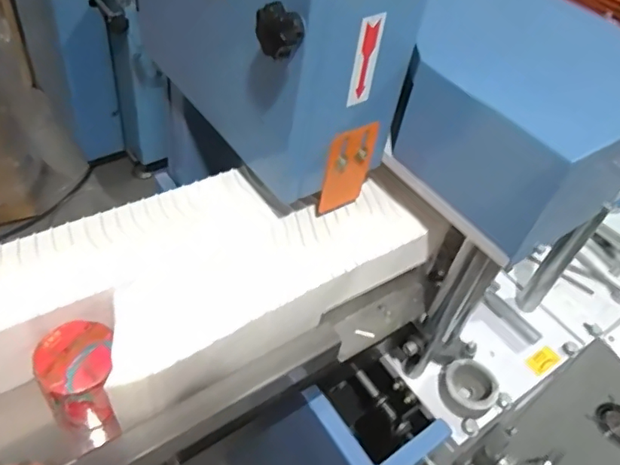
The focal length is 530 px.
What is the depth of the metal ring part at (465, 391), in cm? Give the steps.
Opposite edges: (438, 387), (499, 387)
Real size: about 8.9 cm
Apparent size = 499 - 438 = 61 px
Distance from the camera = focal length * real size / apparent size = 530 * 8.9 / 61 = 77.3 cm
